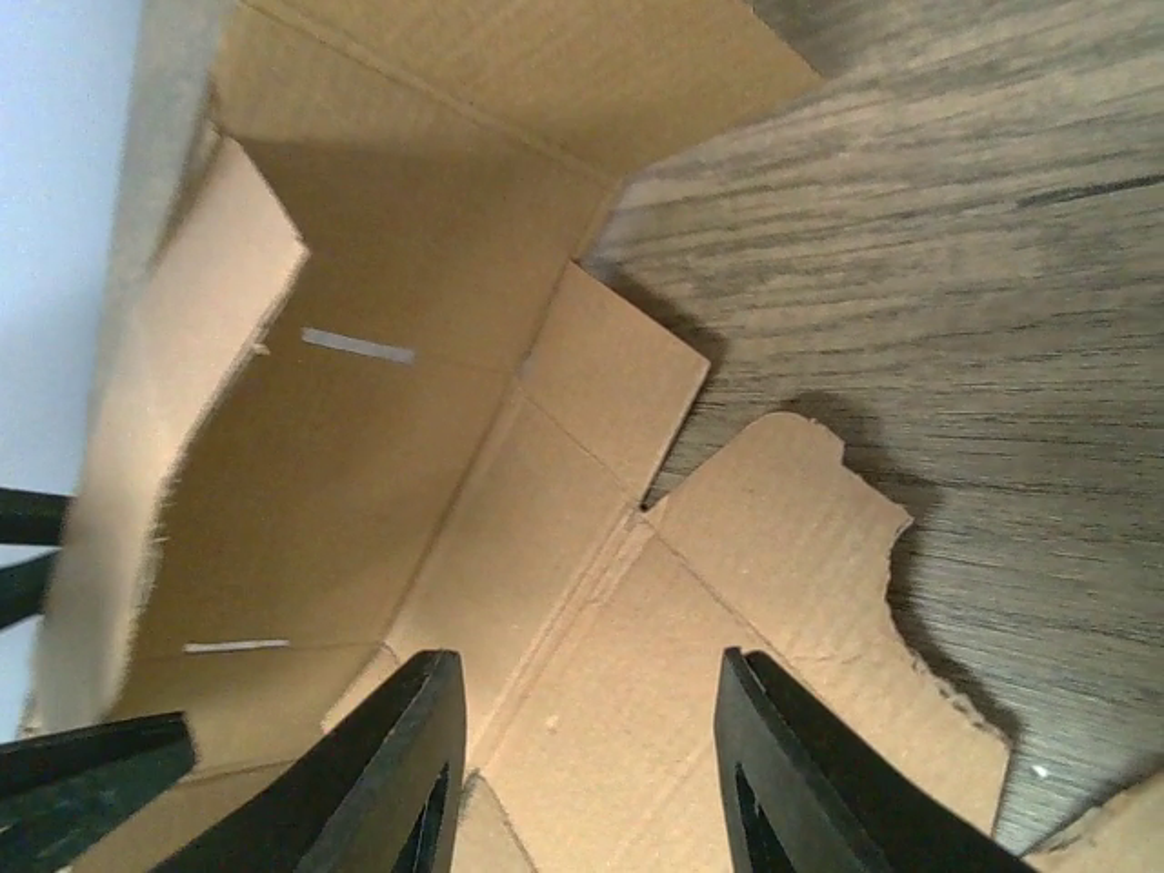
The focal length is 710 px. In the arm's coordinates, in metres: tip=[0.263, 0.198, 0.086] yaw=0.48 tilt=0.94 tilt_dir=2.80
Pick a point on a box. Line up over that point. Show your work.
Box: at (377, 446)
Going straight down, the gripper lands at: (832, 651)
Offset right in the picture ≈ -0.107 m
Offset up in the picture ≈ 0.051 m
Picture right, in the arm's axes = (cos(yaw), sin(yaw)) = (cos(0.48), sin(0.48)) = (0.887, 0.462)
Picture up, in the arm's axes = (-sin(yaw), cos(yaw)) = (-0.462, 0.887)
Move = offset right × picture right + offset up × picture up = -0.107 × (0.887, 0.462) + 0.051 × (-0.462, 0.887) = (-0.118, -0.004) m
New position = tip + move = (0.263, 0.198) + (-0.118, -0.004) = (0.145, 0.194) m
Length of the move = √((-0.118)² + (-0.004)²) = 0.118 m
Lined up to begin with (within 0.02 m)? 0.118 ≥ 0.02, so no
